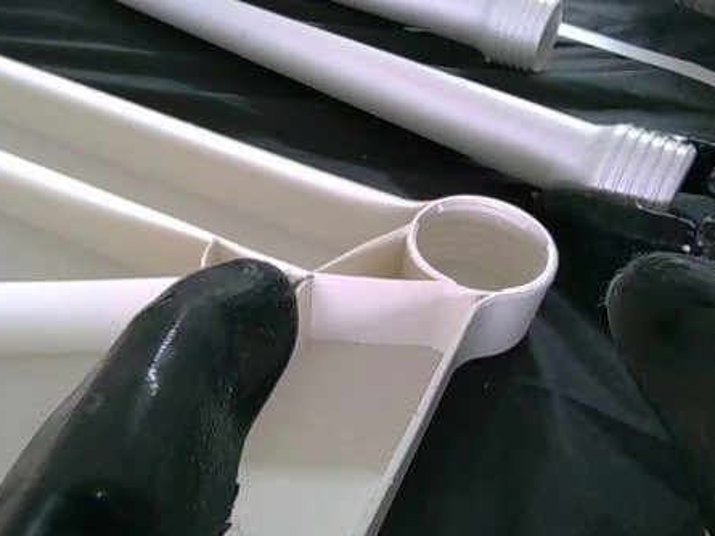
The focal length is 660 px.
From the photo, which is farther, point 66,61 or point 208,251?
point 66,61

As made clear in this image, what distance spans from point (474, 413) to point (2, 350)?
0.590 feet

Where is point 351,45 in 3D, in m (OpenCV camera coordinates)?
(-0.004, -0.132, 0.380)

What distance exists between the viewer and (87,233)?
11.07 inches

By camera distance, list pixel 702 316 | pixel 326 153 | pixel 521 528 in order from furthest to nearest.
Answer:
1. pixel 326 153
2. pixel 521 528
3. pixel 702 316

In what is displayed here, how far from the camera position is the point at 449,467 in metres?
0.24

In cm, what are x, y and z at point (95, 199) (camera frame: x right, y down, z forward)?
(-11.0, -2.9, 27.6)

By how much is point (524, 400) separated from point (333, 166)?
6.61 inches

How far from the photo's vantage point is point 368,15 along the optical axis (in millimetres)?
488

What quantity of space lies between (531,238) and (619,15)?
0.37 m

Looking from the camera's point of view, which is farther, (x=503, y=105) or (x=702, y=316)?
(x=503, y=105)

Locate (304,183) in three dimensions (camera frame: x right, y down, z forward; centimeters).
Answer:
(-2.4, -3.8, 29.2)

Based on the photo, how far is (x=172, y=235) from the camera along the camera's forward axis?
26.5 centimetres

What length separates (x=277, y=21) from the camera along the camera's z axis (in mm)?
404

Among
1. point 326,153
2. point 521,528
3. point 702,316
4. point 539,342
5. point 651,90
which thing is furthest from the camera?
point 651,90

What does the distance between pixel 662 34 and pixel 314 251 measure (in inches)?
16.24

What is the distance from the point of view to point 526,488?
0.24m

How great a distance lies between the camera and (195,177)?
0.31 meters

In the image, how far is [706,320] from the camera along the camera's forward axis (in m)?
0.07

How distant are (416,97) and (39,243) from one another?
20.1 centimetres

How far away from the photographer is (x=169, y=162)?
0.31 meters

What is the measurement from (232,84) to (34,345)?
0.23 meters

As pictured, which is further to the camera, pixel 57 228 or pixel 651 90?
pixel 651 90
